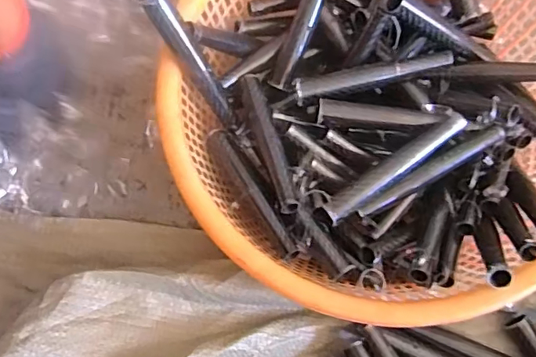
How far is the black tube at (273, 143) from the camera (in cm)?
49.0
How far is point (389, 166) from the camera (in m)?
0.456
